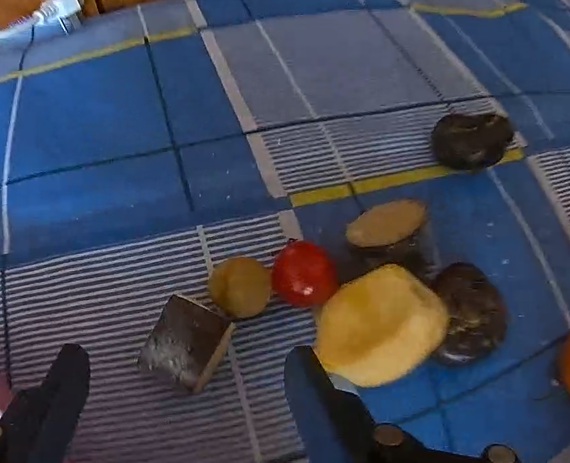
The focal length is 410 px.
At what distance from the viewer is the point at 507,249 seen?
196 mm

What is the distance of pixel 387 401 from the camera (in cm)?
15.2

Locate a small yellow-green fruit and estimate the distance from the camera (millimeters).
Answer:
(241,285), 151 millimeters

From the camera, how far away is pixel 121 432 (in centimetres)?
13.3

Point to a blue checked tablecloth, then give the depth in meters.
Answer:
[121, 152], 0.199 meters

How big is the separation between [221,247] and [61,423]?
110mm

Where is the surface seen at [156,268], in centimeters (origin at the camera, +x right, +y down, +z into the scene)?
(-5.5, 1.6, 16.9)

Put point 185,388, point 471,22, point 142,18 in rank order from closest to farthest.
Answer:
point 185,388
point 142,18
point 471,22

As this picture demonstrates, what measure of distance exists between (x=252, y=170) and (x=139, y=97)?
86mm

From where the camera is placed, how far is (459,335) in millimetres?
147

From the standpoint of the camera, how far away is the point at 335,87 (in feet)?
0.789

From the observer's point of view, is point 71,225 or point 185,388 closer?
point 185,388

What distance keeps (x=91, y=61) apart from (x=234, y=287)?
7.78 inches

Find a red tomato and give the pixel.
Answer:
(304, 273)

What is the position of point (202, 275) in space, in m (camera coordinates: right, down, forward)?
(-0.035, 0.019, 0.171)

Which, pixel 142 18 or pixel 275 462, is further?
pixel 142 18

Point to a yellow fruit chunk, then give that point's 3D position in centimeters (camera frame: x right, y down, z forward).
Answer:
(381,325), at (3.4, 3.2, 13.6)

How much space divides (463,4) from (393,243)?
0.315 meters

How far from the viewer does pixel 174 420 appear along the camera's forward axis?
138 millimetres

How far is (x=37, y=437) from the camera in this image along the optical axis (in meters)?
0.064

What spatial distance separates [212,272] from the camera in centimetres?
17.2
